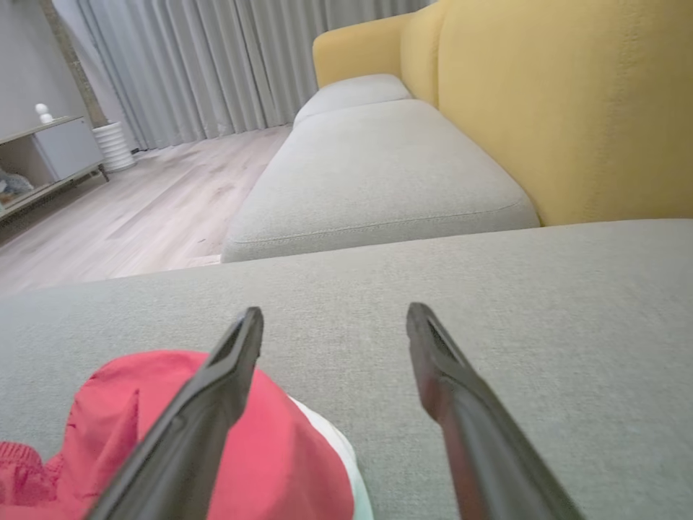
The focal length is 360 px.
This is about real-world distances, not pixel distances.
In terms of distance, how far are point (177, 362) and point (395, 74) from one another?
277.0 cm

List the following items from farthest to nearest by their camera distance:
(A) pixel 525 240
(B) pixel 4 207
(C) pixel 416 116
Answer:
(B) pixel 4 207, (C) pixel 416 116, (A) pixel 525 240

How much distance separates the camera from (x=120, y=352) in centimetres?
32.5

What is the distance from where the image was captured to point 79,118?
2570 mm

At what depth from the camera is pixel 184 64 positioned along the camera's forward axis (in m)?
3.416

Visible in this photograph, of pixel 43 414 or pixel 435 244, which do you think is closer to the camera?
pixel 43 414

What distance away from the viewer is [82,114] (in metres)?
2.984

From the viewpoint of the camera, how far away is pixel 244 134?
3.560 metres

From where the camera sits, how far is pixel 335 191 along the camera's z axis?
67.5 centimetres

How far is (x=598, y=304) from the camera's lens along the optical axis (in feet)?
0.962

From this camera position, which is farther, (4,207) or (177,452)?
(4,207)

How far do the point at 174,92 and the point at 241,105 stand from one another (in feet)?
2.189

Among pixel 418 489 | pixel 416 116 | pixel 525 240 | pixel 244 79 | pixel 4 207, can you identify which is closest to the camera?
pixel 418 489

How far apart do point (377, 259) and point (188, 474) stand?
36.4cm

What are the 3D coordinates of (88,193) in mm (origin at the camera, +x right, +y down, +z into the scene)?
(-1908, -492, 2561)

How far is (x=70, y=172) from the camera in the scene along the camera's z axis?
242.0 cm

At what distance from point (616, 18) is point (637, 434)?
1.594ft

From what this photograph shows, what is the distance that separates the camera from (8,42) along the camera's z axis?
7.875 ft

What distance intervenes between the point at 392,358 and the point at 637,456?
0.152 m

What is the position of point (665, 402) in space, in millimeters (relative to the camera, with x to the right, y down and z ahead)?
(195, 87, 213)

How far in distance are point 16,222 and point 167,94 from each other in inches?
75.71

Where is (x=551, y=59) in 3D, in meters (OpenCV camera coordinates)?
(0.314, -0.306, 0.574)

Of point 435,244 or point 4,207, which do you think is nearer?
point 435,244
